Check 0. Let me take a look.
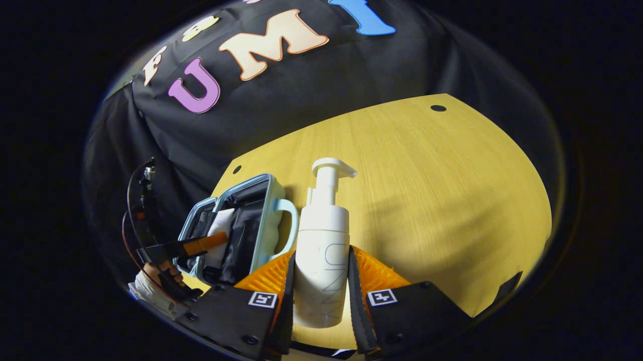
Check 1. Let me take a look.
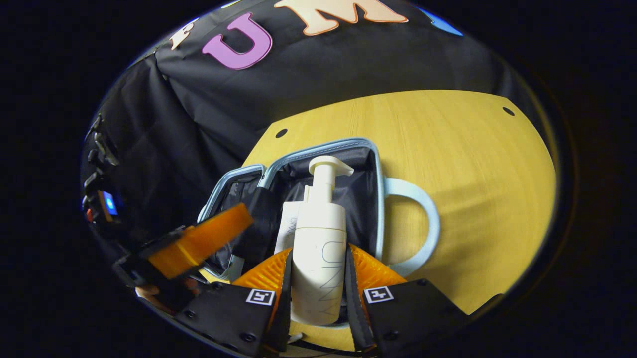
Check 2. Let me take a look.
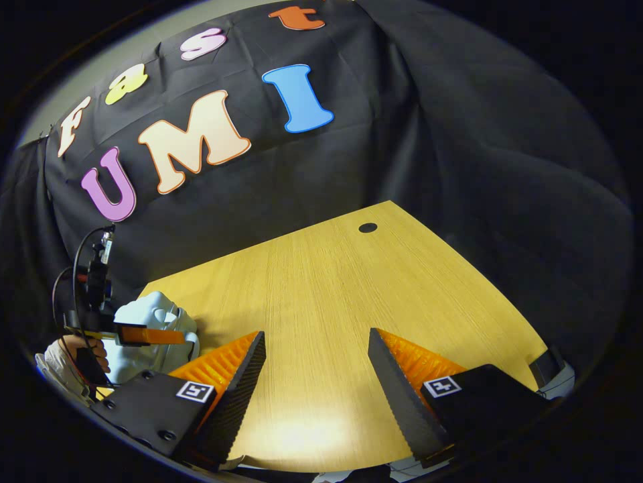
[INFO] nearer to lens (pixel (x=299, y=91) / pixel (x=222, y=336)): pixel (x=222, y=336)
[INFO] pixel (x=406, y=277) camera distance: 42.1 cm
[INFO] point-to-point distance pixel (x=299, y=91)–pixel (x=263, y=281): 70.0 cm
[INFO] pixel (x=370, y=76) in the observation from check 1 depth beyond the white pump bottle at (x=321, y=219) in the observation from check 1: 31.0 cm
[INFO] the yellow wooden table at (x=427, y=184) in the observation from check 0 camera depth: 26.2 cm
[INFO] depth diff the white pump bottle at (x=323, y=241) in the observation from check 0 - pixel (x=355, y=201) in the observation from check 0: -20.5 cm
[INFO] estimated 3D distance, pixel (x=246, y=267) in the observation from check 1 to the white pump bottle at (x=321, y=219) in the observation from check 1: 23.7 cm
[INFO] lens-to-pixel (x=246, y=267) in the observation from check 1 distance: 24.2 cm
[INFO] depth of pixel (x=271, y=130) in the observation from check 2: 61.0 cm
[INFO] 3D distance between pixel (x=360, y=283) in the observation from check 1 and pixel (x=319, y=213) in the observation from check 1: 6.9 cm
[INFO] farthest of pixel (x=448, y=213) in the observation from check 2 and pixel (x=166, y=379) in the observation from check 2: pixel (x=448, y=213) in the observation from check 2
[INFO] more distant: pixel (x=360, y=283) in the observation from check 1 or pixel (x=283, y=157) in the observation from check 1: pixel (x=283, y=157) in the observation from check 1
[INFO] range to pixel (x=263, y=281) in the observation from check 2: 56.9 cm
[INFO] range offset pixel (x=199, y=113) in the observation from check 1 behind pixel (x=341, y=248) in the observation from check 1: 48.8 cm
